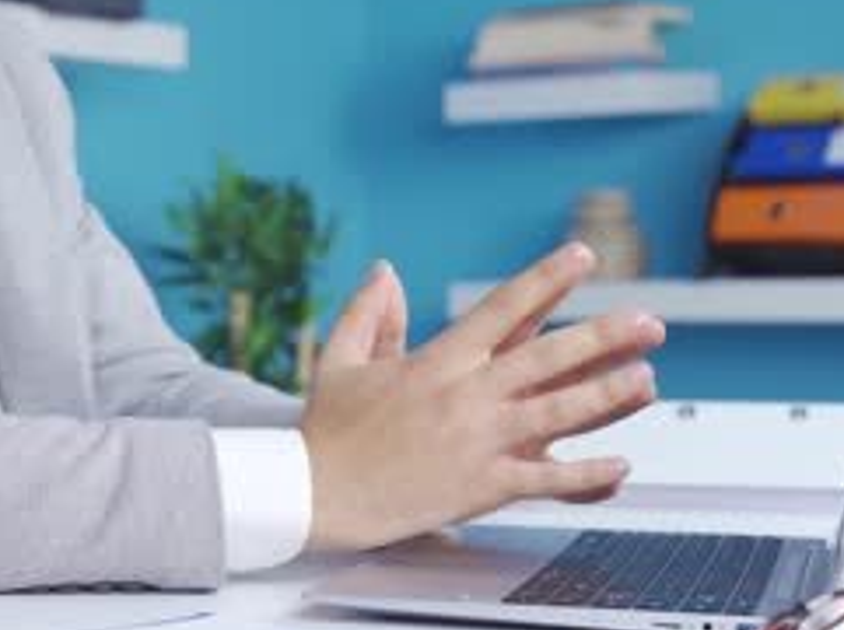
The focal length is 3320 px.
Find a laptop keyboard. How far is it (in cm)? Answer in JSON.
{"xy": [656, 572], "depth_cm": 152.3}
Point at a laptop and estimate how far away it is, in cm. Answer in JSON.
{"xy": [670, 558], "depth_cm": 158.5}
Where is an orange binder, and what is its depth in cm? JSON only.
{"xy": [842, 211], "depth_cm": 374.2}
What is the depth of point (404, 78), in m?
4.45
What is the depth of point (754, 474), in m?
1.91
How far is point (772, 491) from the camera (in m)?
1.89
